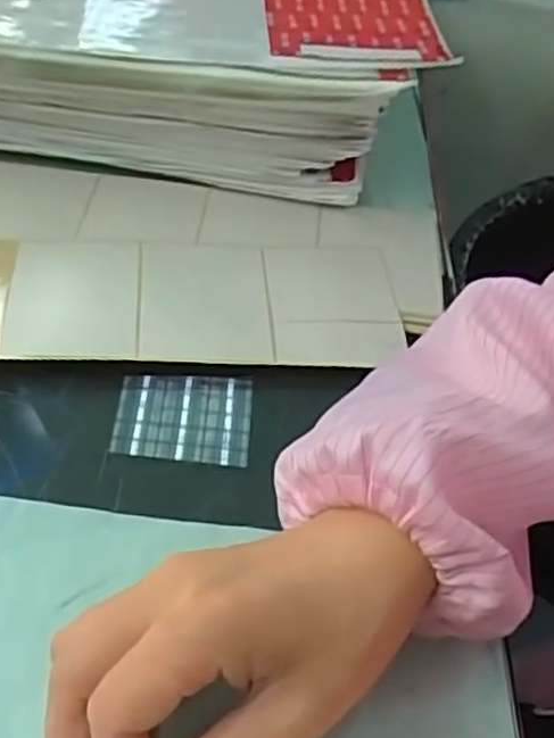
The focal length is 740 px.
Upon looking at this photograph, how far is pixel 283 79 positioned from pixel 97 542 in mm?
269

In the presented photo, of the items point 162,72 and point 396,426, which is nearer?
point 396,426

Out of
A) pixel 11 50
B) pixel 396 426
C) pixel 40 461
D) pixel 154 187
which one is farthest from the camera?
pixel 154 187

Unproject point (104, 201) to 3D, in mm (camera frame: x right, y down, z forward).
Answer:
(-103, -98, 446)

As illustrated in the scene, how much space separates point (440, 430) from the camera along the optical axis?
0.242 m

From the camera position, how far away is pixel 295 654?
207mm

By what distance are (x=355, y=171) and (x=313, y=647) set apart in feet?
1.071

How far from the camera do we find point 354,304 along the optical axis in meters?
0.403

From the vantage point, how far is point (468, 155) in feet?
4.709

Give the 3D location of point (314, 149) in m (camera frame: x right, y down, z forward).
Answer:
(0.020, -0.123, 0.448)

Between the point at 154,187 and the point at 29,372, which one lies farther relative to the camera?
the point at 154,187

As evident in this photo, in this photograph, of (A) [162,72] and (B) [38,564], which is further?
(A) [162,72]

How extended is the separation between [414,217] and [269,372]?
16.4 centimetres

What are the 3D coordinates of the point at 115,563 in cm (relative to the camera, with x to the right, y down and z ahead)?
(-6.6, 8.0, 28.9)

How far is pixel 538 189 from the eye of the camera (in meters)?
0.921

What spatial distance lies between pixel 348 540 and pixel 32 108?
0.331 metres

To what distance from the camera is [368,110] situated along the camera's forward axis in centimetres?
43.0

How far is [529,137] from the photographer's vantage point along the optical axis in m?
1.553

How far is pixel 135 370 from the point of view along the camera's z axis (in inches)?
13.90

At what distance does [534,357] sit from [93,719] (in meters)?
0.223

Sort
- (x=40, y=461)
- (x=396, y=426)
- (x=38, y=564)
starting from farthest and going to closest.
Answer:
1. (x=40, y=461)
2. (x=38, y=564)
3. (x=396, y=426)

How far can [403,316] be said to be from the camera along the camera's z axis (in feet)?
1.310

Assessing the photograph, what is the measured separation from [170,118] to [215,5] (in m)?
0.199
